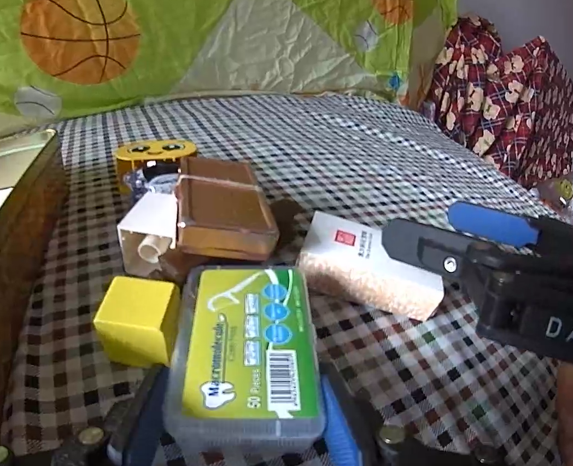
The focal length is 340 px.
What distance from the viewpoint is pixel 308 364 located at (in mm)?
100

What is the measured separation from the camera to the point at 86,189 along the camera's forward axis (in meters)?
0.230

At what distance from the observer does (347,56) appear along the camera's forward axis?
553 millimetres

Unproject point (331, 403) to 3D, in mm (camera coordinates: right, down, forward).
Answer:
(14, 48, 87)

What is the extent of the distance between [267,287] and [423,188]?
0.254 metres

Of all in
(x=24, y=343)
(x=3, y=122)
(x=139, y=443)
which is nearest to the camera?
(x=139, y=443)

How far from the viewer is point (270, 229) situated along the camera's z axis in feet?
0.468

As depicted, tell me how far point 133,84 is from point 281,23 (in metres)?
0.243

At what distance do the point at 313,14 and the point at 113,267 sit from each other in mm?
512

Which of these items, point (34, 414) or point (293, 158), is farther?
point (293, 158)

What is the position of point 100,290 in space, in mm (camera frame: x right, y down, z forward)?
(-94, 27, 150)

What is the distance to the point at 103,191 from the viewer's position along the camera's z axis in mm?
230

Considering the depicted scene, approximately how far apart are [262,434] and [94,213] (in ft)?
0.624

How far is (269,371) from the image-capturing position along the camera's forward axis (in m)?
0.097

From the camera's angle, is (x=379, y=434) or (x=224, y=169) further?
(x=224, y=169)

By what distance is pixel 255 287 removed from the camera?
0.419 ft

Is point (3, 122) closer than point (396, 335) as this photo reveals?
No

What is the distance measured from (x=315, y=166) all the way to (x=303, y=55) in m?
0.306

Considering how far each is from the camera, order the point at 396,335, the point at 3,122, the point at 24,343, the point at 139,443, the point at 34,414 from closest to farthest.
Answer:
1. the point at 139,443
2. the point at 34,414
3. the point at 24,343
4. the point at 396,335
5. the point at 3,122

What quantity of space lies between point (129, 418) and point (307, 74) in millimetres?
572

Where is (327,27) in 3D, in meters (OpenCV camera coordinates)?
(0.081, -0.359, 0.499)

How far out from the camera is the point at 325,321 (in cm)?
16.0

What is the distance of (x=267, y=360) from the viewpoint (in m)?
0.100
